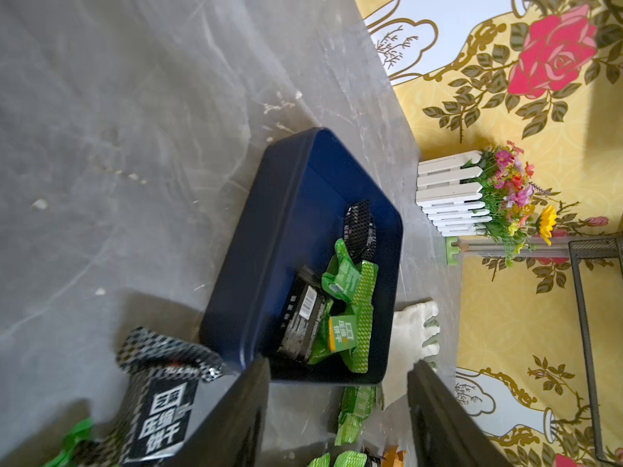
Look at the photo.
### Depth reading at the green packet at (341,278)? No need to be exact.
Approximately 29 cm

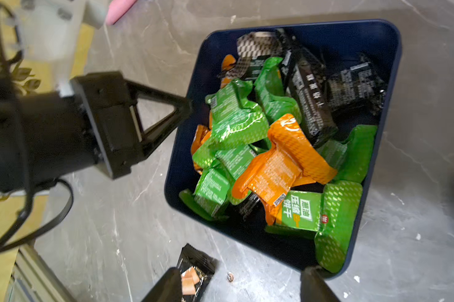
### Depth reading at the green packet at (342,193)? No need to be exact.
Approximately 16 cm

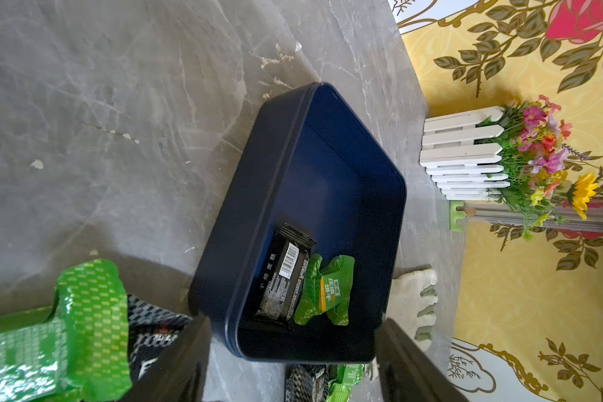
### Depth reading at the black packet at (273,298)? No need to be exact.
Approximately 21 cm

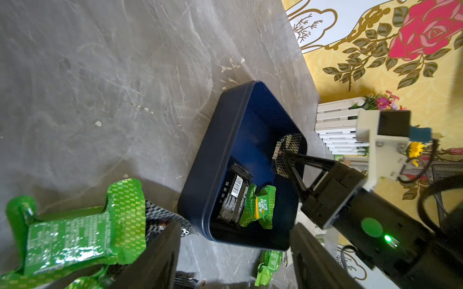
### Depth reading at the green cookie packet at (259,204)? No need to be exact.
Approximately 26 cm

